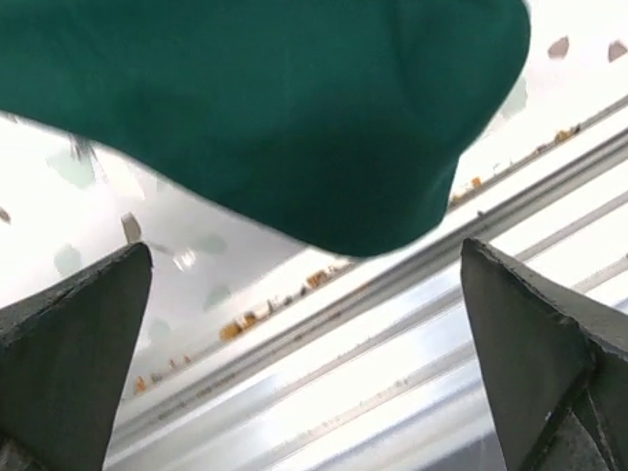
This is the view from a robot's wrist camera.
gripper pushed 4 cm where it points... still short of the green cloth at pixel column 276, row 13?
Yes
